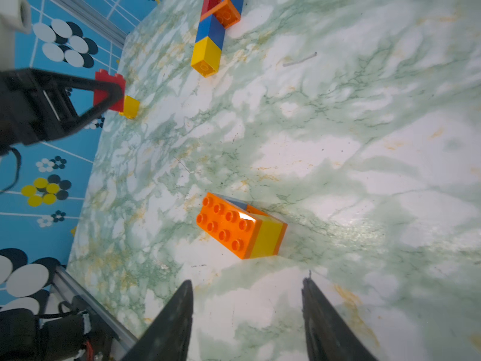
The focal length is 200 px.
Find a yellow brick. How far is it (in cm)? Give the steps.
Position in the image: (205, 62)
Edge pixels: (193, 54), (219, 59)
Size in pixels = √((219 - 193)² + (59 - 54)²) = 26 px
Real size ≈ 4.2 cm
Depth = focal length · real size / size in pixels = 200 · 4.2 / 26 = 32.3 cm
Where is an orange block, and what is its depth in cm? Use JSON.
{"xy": [231, 16], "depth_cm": 31.6}
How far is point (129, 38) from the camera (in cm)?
62.2
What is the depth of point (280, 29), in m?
0.263
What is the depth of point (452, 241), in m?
0.132
